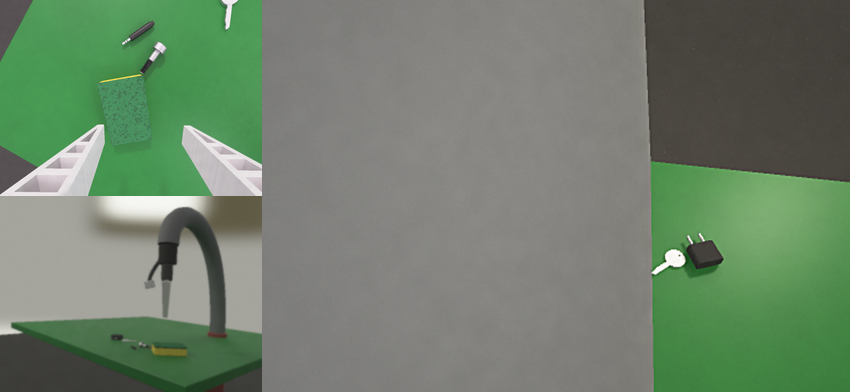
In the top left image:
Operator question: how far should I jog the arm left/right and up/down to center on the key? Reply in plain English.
It needs 4.9 inches right and 5.0 inches up.
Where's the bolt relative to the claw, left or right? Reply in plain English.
Right, as far as I can tell.
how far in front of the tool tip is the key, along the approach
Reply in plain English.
Still 4.4 inches.
